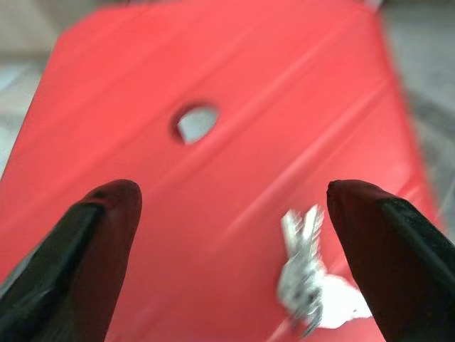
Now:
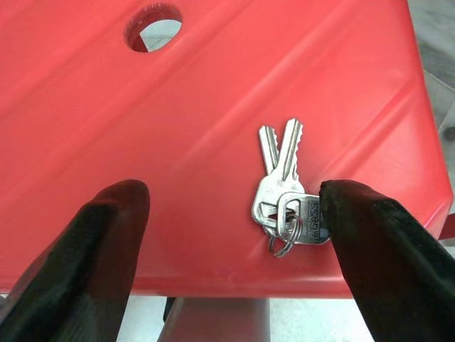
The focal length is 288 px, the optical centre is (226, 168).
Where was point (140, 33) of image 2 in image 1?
[179, 122]
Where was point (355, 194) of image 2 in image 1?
on the gripper
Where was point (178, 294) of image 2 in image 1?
out of view
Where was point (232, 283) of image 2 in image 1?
out of view
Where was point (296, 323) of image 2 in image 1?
out of view
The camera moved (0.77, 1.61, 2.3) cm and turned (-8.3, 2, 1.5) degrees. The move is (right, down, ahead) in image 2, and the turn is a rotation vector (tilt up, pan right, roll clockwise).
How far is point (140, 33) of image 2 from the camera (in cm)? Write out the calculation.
Match in image 1: (179, 122)
Lens distortion: small
Without the rotation = (179, 122) rotated by (8.3, -2, -1.5) degrees = (165, 79)
Shift in y = 79 − 33 = 46 px
Pixels from centre = 79 − 168 = -89 px
Depth = (focal length × move down − pixels from centre × move ahead) / shift = (288 × 1.61 − (-89) × 2.3) / 46 = (463.68 − (-204.7)) / 46 = 668.38 / 46 = 14.5 cm
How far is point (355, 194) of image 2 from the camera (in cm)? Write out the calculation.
Match in image 1: it moves with the camera, so can't triangulate
Depth ≈ 8.1 cm
